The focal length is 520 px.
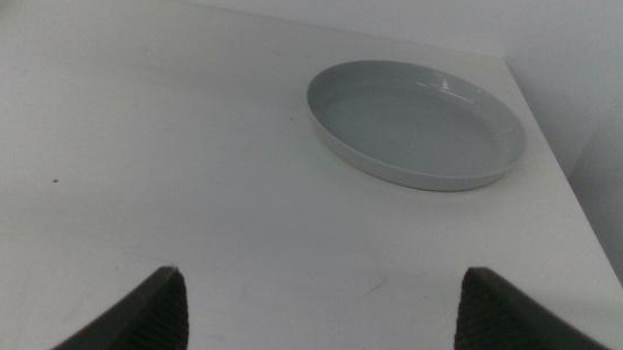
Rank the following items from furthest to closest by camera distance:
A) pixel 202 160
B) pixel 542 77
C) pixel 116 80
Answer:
pixel 542 77, pixel 116 80, pixel 202 160

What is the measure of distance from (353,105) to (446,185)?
0.127 m

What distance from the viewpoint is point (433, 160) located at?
0.413 meters

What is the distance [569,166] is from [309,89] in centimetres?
42.4

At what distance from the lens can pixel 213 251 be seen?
0.984ft

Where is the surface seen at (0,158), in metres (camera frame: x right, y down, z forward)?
(-0.203, -0.011, 0.333)

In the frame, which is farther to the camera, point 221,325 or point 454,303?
point 454,303

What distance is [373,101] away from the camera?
1.564 ft

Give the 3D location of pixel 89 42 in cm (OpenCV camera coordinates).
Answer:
(-21.1, -12.6, 48.5)

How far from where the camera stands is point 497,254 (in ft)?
1.105

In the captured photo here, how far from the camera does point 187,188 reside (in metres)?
0.340

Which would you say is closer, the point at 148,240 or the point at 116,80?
the point at 148,240

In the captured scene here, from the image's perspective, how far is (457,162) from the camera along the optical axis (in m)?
0.415

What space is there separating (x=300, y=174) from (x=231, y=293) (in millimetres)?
120

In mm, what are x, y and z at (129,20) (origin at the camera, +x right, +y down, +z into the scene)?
(-193, -165, 543)

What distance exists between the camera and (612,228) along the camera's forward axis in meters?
0.589

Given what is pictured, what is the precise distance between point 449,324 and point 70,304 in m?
0.197

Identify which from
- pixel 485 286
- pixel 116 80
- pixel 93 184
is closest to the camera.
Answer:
pixel 485 286

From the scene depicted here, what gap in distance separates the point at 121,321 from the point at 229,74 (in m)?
0.410

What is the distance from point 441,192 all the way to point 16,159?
0.293 meters

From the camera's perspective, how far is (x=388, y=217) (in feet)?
1.148

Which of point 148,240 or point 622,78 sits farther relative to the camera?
point 622,78

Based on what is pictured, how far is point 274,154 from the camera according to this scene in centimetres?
38.7
